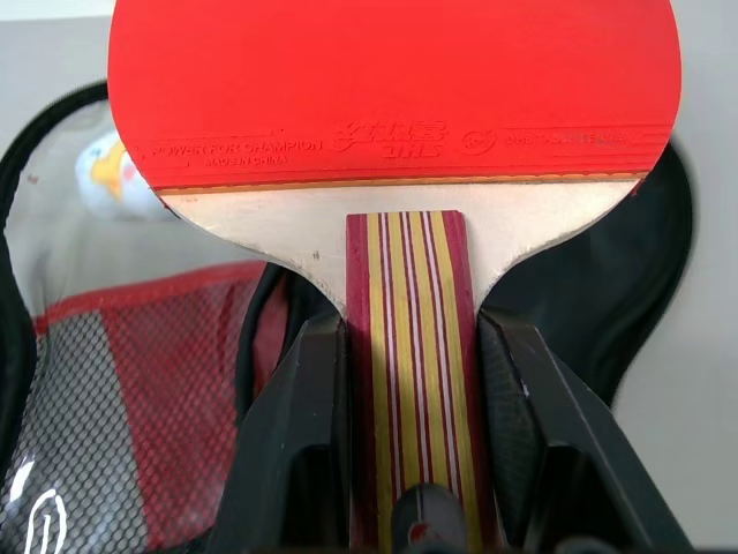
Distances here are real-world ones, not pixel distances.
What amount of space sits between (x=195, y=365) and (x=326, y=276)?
12.5cm

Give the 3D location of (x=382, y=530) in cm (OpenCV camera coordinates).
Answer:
(0.3, 4.0, 7.0)

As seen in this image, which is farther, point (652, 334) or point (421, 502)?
point (652, 334)

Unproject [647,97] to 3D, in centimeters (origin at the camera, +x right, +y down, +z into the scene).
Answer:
(6.8, -4.3, 10.8)

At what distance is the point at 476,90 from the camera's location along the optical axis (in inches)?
4.30

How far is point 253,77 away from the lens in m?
0.110

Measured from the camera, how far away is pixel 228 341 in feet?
0.648

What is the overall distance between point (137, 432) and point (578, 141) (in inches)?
7.32

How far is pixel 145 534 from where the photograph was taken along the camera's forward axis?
0.162 metres

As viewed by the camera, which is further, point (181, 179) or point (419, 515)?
point (181, 179)

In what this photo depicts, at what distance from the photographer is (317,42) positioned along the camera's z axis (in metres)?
0.111

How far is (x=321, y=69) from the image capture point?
11.0 centimetres

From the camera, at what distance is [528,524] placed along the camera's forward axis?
0.205 ft

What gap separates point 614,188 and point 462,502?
0.256ft

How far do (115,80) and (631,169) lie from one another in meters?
0.125

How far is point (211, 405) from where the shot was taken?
0.603 ft
